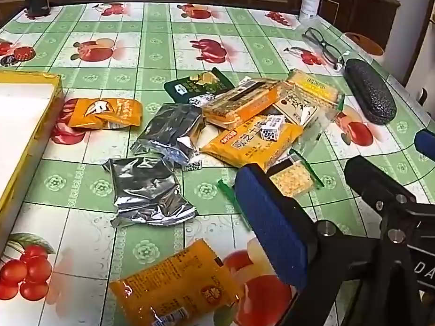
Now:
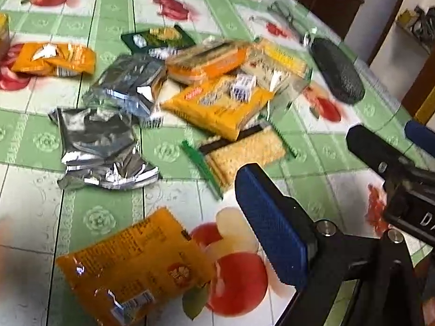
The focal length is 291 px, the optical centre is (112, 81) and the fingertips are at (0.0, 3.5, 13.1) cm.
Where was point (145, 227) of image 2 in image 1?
[184, 256]
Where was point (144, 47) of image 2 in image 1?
[185, 94]
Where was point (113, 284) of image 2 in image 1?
[154, 303]
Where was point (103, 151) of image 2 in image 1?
[148, 195]
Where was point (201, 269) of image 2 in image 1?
[230, 290]
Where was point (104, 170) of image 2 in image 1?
[150, 210]
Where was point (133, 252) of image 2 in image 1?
[172, 277]
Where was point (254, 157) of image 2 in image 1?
[283, 189]
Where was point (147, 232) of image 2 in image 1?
[186, 260]
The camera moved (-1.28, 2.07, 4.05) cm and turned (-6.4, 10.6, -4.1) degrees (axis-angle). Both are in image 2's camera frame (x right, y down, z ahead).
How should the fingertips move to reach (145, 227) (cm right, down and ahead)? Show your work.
In image 1: (184, 256)
Lens distortion: too large to triangulate
Estimated depth ≈ 18.1 cm
Right of the camera ≈ 2.3 cm
Down from the camera ≈ 10.0 cm
From the fingertips = (right, down, depth) - fingertips = (2.3, 10.0, 18.1) - (0.0, 3.5, 13.1) = (2.3, 6.5, 5.0) cm
Between the fingers? no
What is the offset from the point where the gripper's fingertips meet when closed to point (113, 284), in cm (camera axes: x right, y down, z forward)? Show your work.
In image 1: (154, 303)
Lens distortion: too large to triangulate
Estimated depth ≈ 14.5 cm
Right of the camera ≈ 0.1 cm
Down from the camera ≈ 12.3 cm
From the fingertips = (right, down, depth) - fingertips = (0.1, 12.3, 14.5) - (0.0, 3.5, 13.1) = (0.1, 8.8, 1.4) cm
Between the fingers? no
